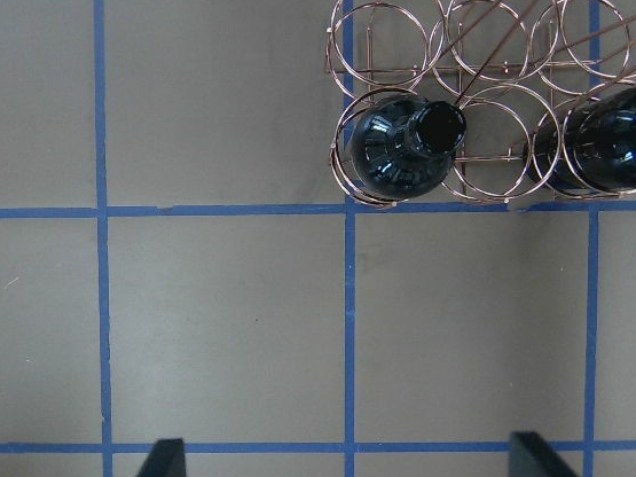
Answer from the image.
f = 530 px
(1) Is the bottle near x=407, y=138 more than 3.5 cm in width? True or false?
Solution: true
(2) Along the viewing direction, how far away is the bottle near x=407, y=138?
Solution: Close to 28.3 cm.
